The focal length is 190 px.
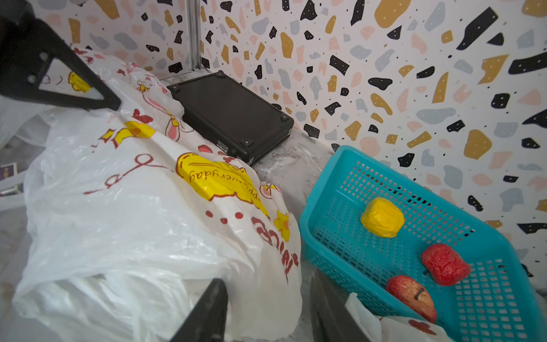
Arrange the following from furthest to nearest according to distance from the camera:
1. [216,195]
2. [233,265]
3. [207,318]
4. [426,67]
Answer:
[426,67], [216,195], [233,265], [207,318]

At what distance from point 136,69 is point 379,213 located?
1.980 ft

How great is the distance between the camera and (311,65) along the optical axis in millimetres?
523

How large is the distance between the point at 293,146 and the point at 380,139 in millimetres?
228

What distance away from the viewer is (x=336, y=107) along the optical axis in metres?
0.535

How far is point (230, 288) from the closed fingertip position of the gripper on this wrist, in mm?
25

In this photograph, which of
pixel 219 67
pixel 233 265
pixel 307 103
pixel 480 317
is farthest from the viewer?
pixel 219 67

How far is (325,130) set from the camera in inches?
23.07

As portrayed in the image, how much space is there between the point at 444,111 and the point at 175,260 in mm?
542

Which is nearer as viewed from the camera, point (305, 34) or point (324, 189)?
point (324, 189)

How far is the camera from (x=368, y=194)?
44.2cm

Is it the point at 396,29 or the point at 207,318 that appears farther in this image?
the point at 396,29

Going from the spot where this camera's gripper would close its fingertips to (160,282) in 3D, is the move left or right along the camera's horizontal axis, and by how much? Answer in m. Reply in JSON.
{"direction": "left", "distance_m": 0.064}

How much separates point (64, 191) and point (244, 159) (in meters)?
0.294

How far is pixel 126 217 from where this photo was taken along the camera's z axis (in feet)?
0.408

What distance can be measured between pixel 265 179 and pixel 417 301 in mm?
330

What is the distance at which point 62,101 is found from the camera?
0.575 feet

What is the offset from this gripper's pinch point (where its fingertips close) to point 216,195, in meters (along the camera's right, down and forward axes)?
(-0.040, -0.033, 0.047)

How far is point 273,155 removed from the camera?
50.9 centimetres

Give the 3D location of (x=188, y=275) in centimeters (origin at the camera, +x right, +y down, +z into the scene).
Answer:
(-4.6, 5.5, 10.8)

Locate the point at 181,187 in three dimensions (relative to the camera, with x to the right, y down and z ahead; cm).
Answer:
(-6.2, 1.1, 13.4)

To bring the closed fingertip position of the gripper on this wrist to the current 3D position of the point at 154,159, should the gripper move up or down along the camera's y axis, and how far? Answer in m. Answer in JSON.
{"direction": "up", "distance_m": 0.058}

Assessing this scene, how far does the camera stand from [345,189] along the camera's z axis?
460 millimetres

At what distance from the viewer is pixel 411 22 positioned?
374 mm

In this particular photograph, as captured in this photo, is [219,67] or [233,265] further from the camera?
[219,67]

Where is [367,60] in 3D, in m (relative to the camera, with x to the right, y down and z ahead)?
(0.227, -0.237, 0.443)

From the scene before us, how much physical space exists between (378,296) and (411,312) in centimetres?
3.8
